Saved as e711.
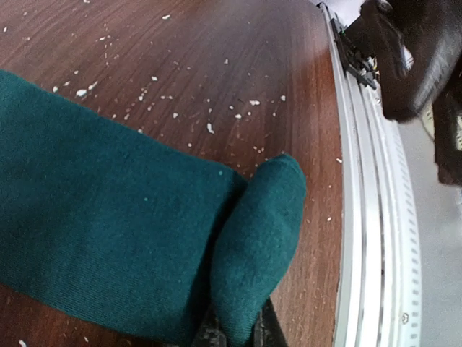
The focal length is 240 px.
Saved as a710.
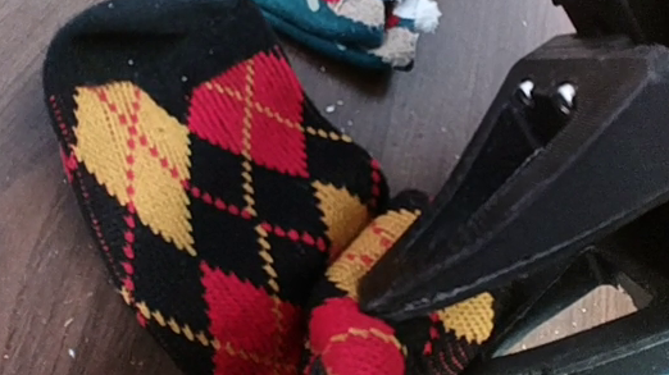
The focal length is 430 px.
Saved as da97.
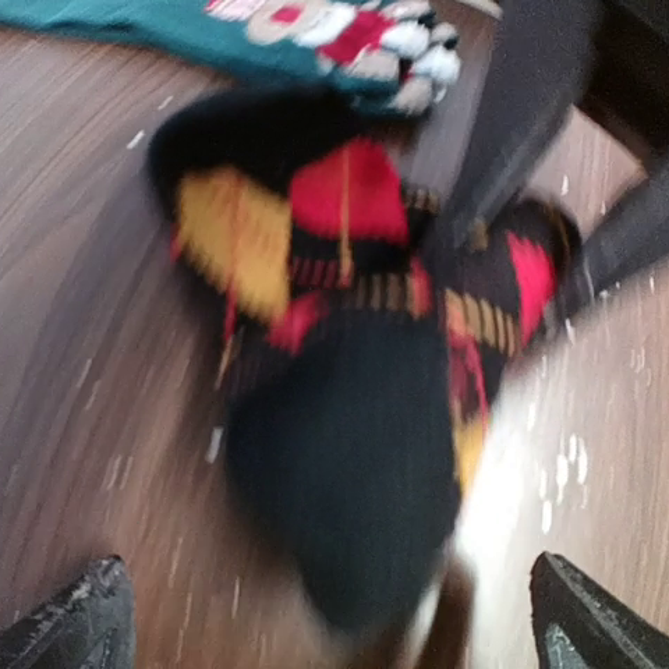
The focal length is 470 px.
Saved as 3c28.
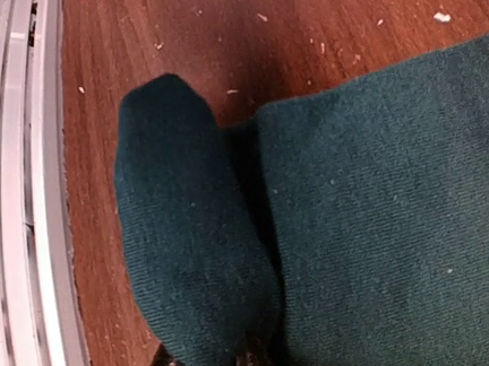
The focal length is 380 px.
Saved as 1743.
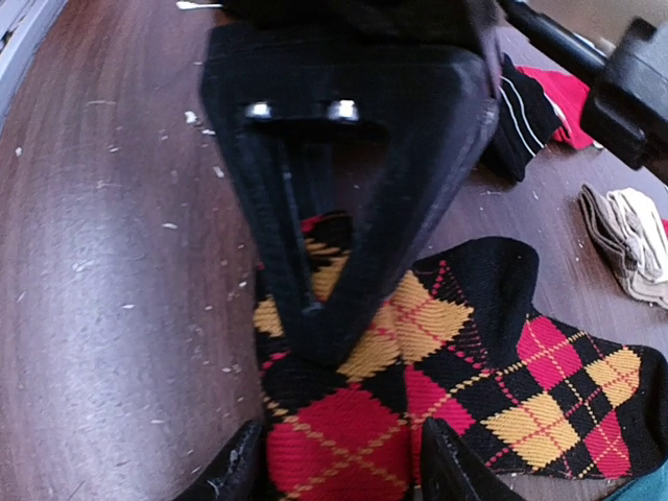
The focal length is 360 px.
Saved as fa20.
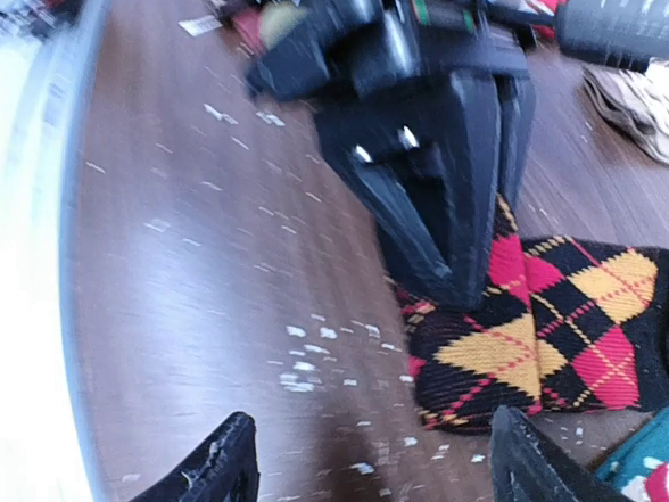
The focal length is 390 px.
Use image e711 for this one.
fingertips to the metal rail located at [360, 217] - 13 cm
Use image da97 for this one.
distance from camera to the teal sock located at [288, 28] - 16 cm
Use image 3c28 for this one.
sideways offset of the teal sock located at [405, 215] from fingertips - Right 4 cm
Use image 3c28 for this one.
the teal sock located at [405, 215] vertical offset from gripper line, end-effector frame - Up 4 cm
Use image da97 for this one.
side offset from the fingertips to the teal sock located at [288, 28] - Left 2 cm
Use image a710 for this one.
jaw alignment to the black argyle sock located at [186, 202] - Left 4 cm, up 3 cm
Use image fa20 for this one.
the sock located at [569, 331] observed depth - 14 cm
